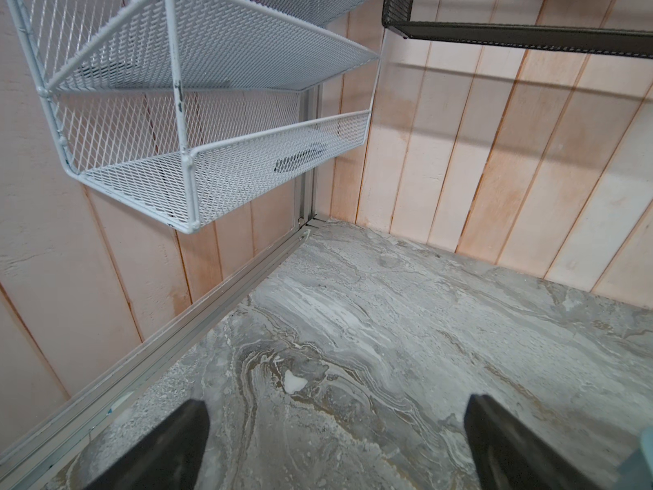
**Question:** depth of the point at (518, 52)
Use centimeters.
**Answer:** 33.4

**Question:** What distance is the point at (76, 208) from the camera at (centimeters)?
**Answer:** 22.9

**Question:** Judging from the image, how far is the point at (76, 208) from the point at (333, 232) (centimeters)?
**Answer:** 31.4

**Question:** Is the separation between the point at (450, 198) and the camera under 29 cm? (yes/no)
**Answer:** no

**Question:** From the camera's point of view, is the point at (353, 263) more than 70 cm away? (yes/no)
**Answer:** no

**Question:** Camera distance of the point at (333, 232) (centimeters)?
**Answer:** 46.0

